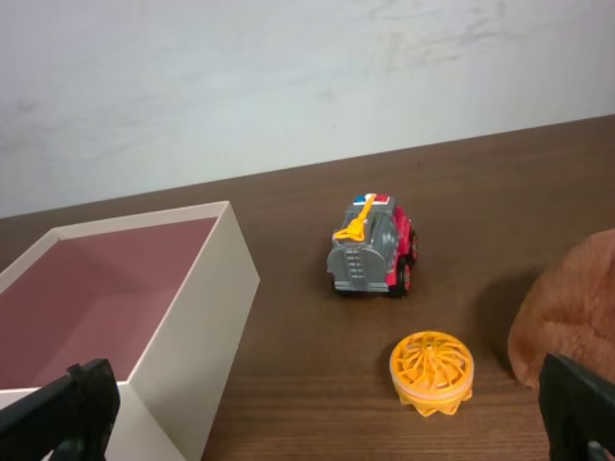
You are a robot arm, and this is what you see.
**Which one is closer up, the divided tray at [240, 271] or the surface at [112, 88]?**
I don't see any divided tray in this image.

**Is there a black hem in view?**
no

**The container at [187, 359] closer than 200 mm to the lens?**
no

